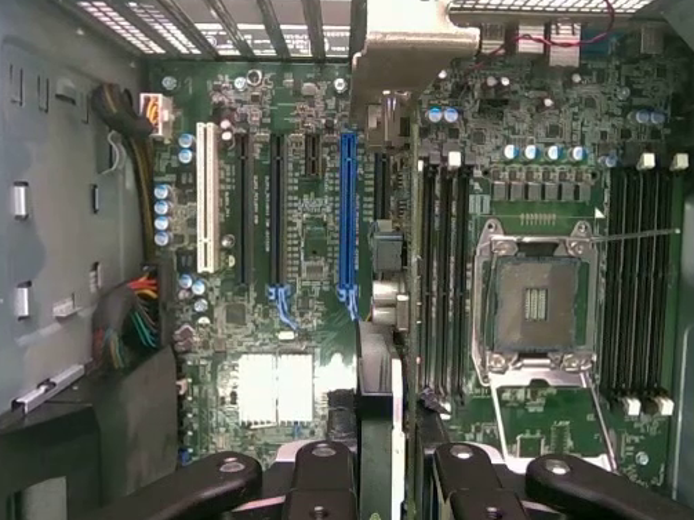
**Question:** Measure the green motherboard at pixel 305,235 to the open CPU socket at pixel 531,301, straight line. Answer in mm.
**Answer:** 143 mm

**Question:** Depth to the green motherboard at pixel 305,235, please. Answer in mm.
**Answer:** 326 mm

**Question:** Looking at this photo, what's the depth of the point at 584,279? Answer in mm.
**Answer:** 330 mm

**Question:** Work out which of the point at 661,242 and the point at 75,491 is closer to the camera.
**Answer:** the point at 75,491

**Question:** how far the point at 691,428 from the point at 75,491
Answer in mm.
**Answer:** 332 mm

